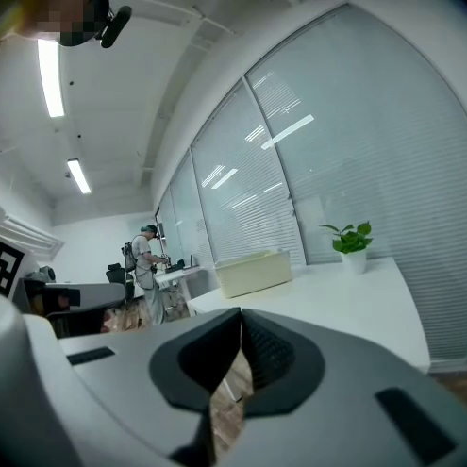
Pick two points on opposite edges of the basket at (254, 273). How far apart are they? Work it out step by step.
Physical span: about 31.6 cm
Opposite edges: (218, 281), (289, 263)
Span in pixels = sqrt((289 - 218)^2 + (281 - 263)^2) = 73 px
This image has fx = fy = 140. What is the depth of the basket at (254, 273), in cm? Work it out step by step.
Distance from the camera = focal length * physical span / span in pixels = 140 * 31.6 / 73 = 60.6 cm
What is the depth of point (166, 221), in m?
2.792
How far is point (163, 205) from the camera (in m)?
2.788
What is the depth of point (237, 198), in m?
1.169
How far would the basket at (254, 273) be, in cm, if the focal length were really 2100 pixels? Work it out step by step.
Distance from the camera = focal length * physical span / span in pixels = 2100 * 31.6 / 73 = 909.0 cm
